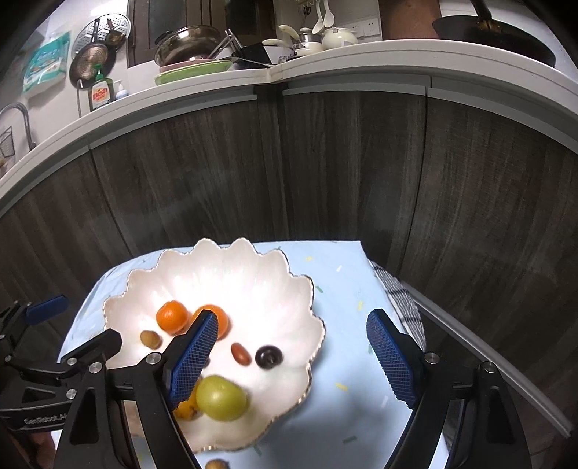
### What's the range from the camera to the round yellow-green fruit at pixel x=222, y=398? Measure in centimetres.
15.2 centimetres

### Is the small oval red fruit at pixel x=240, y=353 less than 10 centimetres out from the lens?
no

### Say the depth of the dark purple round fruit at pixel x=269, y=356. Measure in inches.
8.1 inches

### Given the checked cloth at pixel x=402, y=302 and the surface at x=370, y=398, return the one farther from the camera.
the checked cloth at pixel x=402, y=302

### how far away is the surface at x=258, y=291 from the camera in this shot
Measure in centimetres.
29.1 centimetres

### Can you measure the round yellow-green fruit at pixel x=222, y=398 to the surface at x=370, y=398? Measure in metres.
0.146 metres

